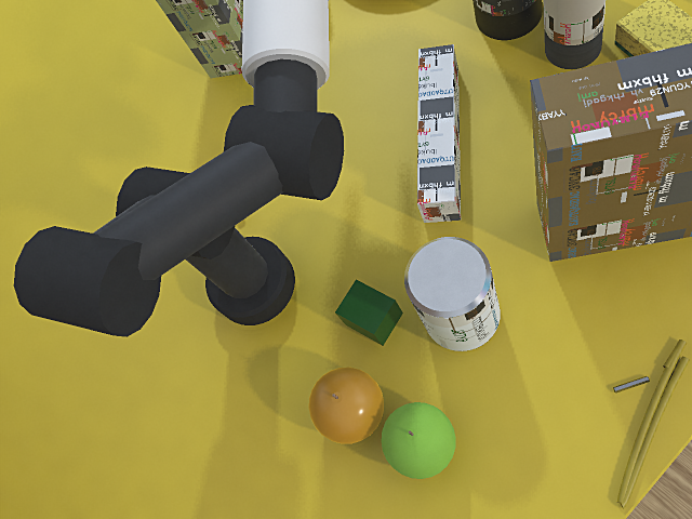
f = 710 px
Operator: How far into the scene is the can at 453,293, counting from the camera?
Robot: 59.3 cm
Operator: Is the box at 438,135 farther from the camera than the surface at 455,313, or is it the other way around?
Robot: the box at 438,135
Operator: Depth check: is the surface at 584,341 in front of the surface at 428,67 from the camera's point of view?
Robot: yes
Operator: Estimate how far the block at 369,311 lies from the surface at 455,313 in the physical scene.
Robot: 11.8 cm
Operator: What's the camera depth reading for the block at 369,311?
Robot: 68.3 cm
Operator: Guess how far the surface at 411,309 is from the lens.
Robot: 71.5 cm
